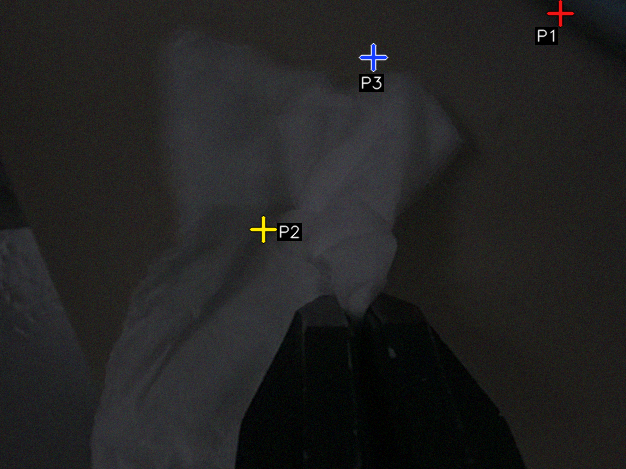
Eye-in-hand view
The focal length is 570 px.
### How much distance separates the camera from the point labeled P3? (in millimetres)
118 millimeters

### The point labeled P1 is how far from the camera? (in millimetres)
115 millimeters

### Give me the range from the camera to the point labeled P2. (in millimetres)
106 millimeters

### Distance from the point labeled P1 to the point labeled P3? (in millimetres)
37 millimeters

